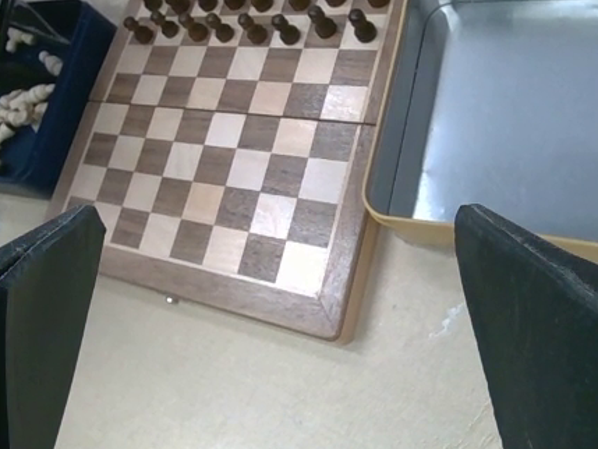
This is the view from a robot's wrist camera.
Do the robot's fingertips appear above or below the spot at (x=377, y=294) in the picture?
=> above
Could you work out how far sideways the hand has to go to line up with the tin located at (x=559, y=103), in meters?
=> 0.18 m right
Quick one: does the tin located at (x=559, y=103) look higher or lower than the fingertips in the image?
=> higher
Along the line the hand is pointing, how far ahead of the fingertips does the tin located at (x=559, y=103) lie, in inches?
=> 7 in
